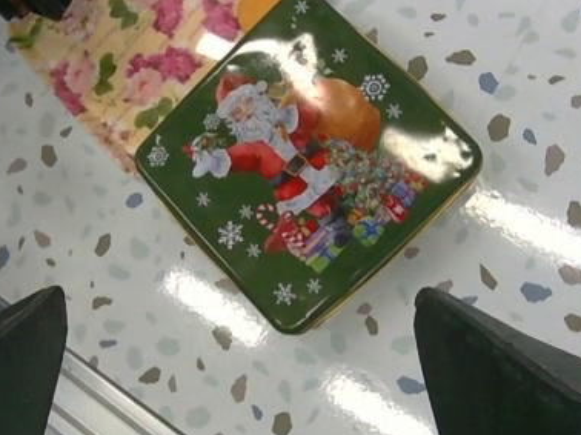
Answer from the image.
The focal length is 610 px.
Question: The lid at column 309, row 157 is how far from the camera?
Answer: 38.3 cm

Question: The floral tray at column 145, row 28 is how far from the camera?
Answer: 50.3 cm

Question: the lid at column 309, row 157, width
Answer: 16.6 cm

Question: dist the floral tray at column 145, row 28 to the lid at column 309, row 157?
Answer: 21.1 cm

